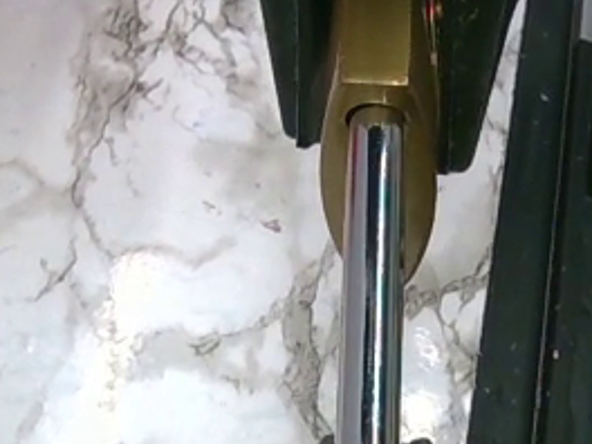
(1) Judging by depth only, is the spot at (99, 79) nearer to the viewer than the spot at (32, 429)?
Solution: no
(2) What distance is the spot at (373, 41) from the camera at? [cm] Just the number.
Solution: 11
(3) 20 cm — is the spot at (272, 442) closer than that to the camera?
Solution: no
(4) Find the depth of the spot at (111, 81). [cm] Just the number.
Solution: 45
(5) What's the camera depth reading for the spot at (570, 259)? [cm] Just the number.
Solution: 45
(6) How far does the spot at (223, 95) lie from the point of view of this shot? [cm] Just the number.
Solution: 46
